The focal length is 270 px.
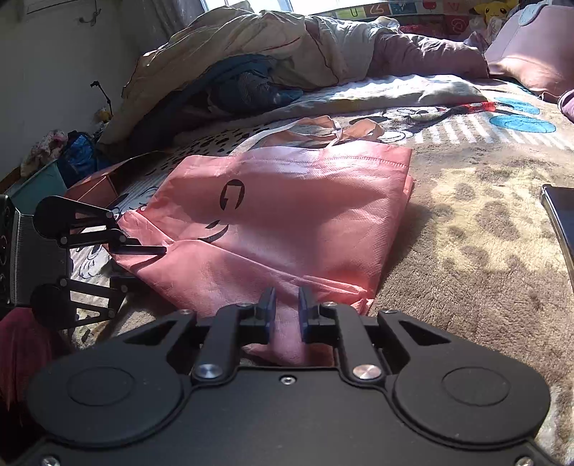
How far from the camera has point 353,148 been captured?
0.20 meters

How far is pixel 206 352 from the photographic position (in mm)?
63

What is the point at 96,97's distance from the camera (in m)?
1.56

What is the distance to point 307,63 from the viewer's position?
2.611ft

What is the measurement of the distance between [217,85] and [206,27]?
22.8 centimetres

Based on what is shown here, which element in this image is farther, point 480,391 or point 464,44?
point 464,44

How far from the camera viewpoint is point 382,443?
0.04m

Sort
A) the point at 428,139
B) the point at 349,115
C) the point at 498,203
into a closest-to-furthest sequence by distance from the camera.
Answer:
1. the point at 498,203
2. the point at 428,139
3. the point at 349,115

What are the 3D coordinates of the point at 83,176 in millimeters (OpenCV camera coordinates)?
(-1238, -331, 1237)

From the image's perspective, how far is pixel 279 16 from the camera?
601 mm

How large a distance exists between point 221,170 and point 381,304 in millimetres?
189

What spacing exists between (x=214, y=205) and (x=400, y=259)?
6.49 inches

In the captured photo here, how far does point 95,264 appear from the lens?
29.9 centimetres

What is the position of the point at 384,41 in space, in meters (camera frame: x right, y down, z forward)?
(0.322, -0.642, 0.688)

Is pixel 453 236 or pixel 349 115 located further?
pixel 349 115

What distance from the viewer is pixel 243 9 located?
66.2 cm

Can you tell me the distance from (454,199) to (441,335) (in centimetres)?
16.0

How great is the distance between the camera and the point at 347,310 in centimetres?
9.2

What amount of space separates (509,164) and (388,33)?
2.642 ft

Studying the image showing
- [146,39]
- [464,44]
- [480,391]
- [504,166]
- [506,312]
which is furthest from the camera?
[146,39]

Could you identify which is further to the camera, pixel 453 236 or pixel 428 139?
pixel 428 139

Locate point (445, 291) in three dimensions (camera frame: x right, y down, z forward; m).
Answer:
(0.088, 0.034, 0.130)

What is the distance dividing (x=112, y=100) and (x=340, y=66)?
6.509 ft
